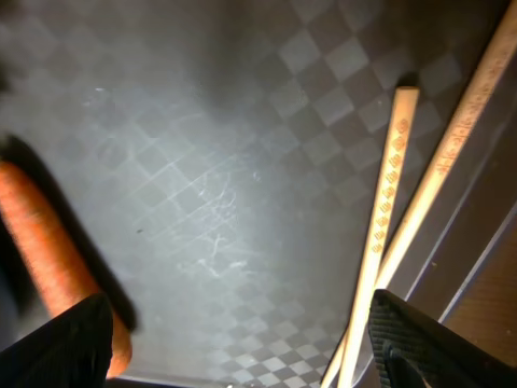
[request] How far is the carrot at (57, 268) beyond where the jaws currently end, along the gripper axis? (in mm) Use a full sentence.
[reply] In the gripper's forward direction, the gap from the tips to the carrot at (57, 268) measures 62 mm.
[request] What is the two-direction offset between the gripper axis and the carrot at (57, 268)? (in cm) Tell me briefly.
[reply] Shift 8.3 cm to the left and 3.0 cm down.
